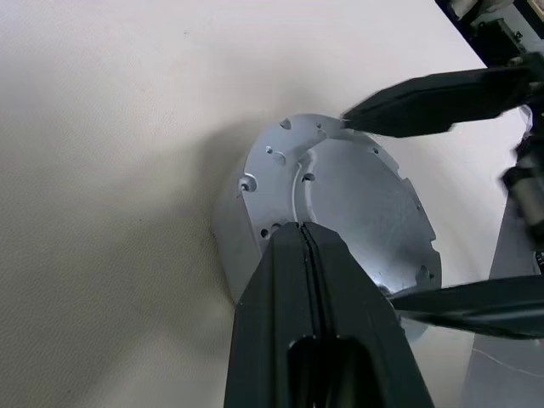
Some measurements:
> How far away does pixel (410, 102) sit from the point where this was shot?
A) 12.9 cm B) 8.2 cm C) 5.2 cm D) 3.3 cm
A
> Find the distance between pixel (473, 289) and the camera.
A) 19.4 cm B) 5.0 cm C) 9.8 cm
C
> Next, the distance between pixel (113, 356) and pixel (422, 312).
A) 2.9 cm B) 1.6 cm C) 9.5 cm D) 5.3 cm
C
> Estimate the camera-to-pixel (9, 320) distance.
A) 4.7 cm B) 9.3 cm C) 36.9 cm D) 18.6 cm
B
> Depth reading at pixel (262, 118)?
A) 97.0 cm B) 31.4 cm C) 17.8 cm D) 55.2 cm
C
